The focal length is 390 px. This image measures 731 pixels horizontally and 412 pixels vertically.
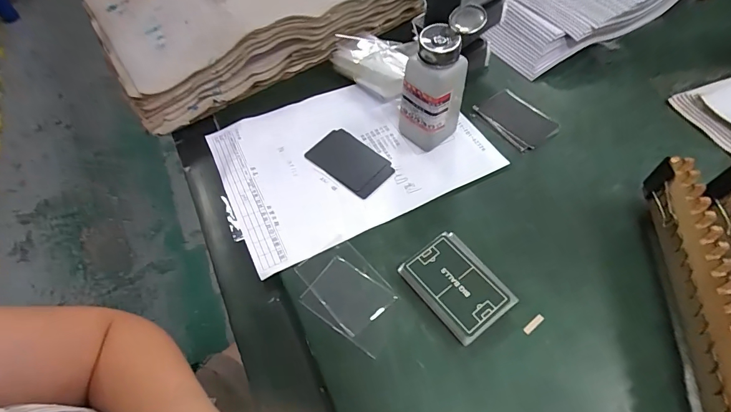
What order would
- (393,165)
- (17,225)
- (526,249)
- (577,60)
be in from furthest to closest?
(17,225)
(577,60)
(393,165)
(526,249)

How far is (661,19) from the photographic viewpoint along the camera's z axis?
58.9cm

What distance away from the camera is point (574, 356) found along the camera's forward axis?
33.3 cm

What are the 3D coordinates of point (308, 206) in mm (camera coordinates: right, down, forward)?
(-61, 1, 420)

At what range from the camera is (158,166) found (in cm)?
146.7

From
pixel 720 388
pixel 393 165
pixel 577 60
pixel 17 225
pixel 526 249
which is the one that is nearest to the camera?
pixel 720 388

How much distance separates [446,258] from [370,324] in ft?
0.303

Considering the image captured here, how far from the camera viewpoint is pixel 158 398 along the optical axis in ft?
0.891

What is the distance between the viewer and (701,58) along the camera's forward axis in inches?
20.83

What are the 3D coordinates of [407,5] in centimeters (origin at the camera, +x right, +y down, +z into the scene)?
(6.3, -29.9, 58.4)

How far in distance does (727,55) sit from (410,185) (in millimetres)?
484

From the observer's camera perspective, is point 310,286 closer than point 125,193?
Yes

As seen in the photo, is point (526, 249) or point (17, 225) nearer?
point (526, 249)

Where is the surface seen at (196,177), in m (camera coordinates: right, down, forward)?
(-0.202, -0.034, 0.470)

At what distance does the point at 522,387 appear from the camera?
31.9 cm

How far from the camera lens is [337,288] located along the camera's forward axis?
1.208 feet

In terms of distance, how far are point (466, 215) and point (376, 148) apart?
135mm

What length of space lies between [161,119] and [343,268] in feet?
0.963

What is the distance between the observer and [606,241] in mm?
392

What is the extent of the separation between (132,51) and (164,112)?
3.56 inches

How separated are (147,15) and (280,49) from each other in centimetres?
18.7

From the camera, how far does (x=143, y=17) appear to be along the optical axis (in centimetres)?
51.9
